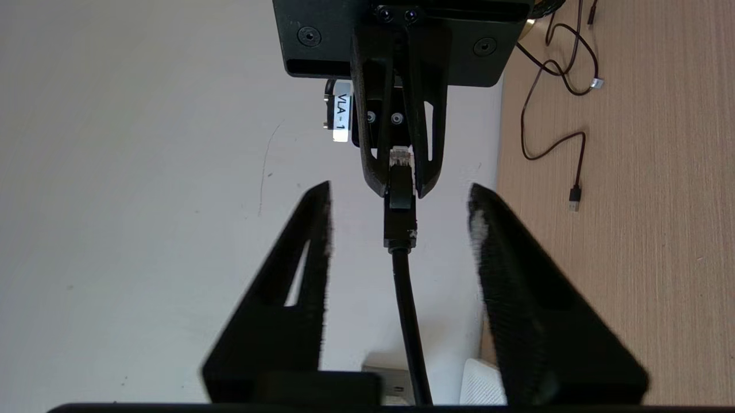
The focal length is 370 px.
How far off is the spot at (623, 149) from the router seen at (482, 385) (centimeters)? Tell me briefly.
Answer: Best guess: 33.3 cm.
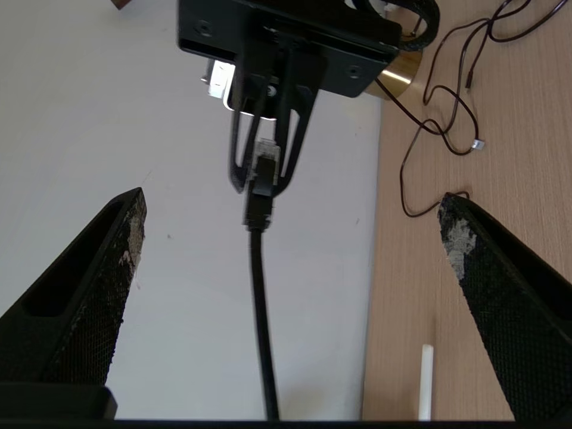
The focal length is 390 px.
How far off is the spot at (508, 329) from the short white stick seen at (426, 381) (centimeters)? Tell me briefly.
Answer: Best guess: 39.4 cm.
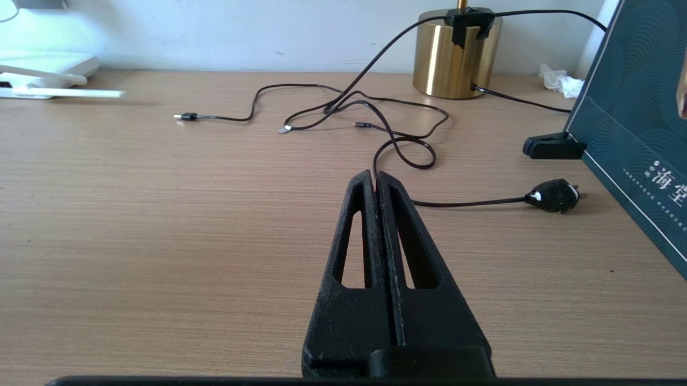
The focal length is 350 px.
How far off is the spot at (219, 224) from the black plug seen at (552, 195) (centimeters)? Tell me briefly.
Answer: Best guess: 31.9 cm.
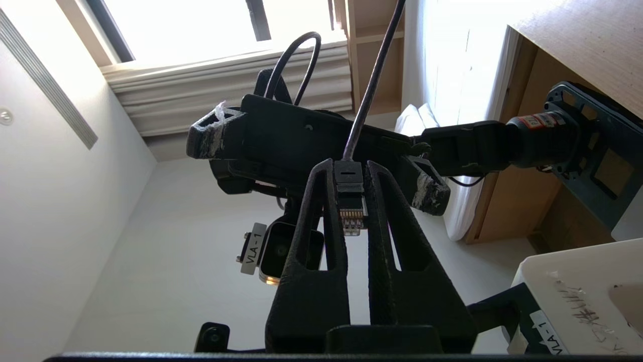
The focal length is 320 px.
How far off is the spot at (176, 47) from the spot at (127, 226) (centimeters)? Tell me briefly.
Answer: Best guess: 132.6 cm.
